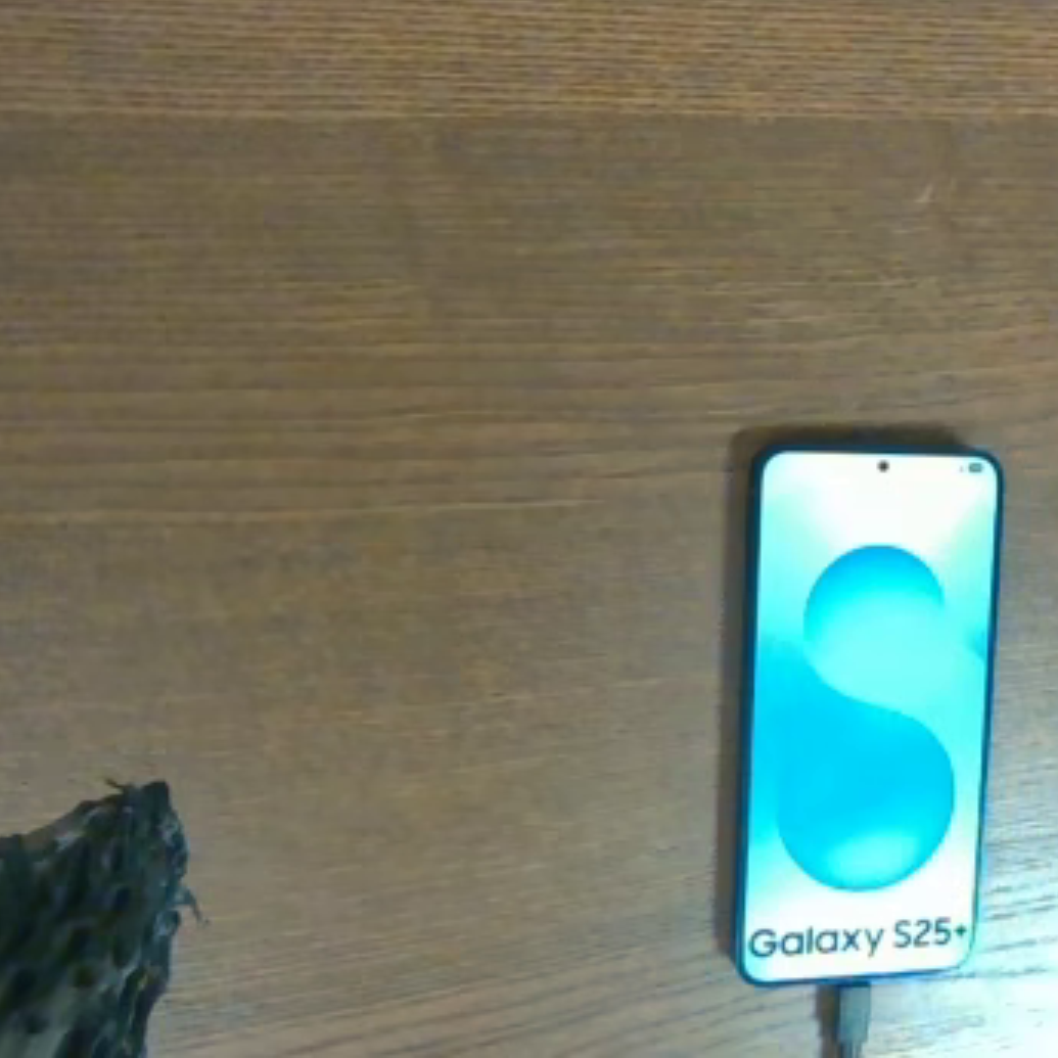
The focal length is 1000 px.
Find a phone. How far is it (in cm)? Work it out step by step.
Pixel: (878, 519)
Endpoints: (859, 977), (877, 446)
Span in pixels = sqrt((877 - 859)^2 + (977 - 446)^2) = 531 px
Actual span: about 15.7 cm
Distance from the camera = focal length * actual span / span in pixels = 1000 * 15.7 / 531 = 29.6 cm
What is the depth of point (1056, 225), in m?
0.303
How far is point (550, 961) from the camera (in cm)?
28.6
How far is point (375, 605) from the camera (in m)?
0.271
